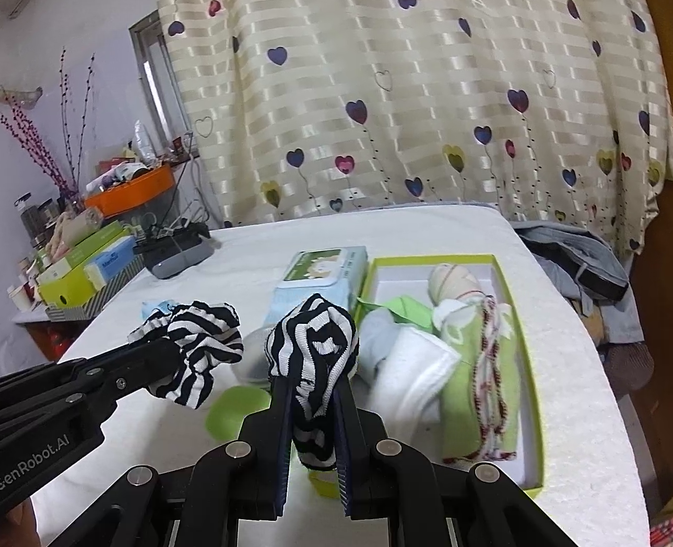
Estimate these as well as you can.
- What is the depth value of point (351, 438) in centimeters? Number only.
= 8.0
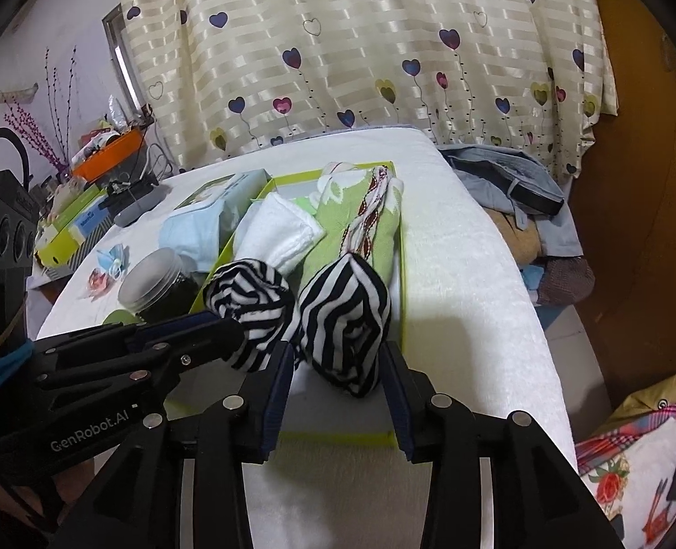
- What is the depth value of point (464, 93) in centimeters? Number only.
= 59.9
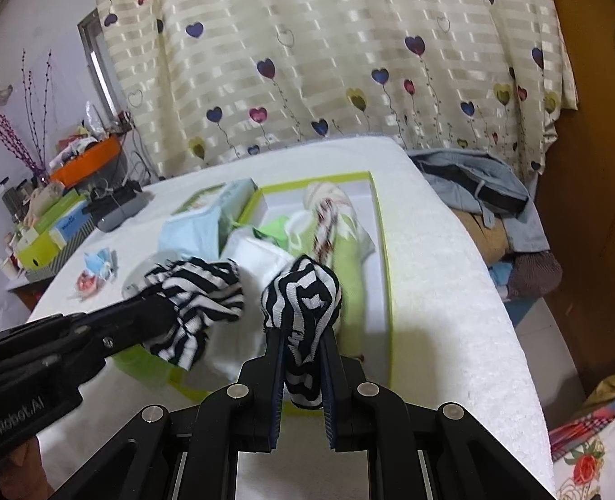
- What is the depth value of point (401, 383) in centimeters? Number only.
= 16.0
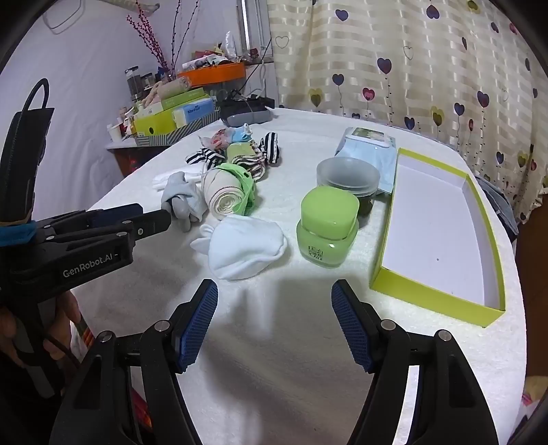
- What is the depth value of point (166, 187) in centimeters? Number only.
= 24.6
